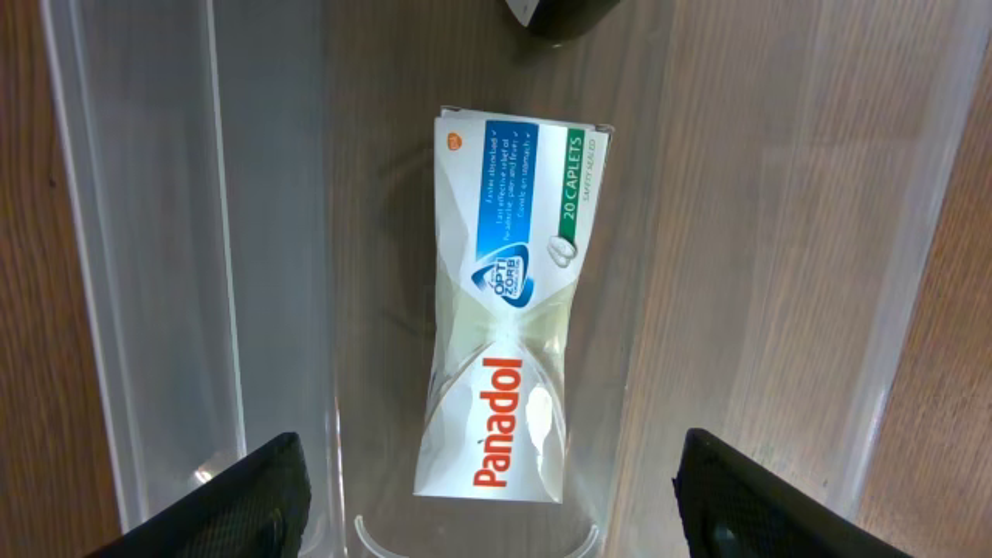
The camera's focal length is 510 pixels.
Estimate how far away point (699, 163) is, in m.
0.174
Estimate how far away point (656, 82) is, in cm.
16.7
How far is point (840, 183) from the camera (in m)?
0.177
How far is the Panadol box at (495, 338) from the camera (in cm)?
15.8
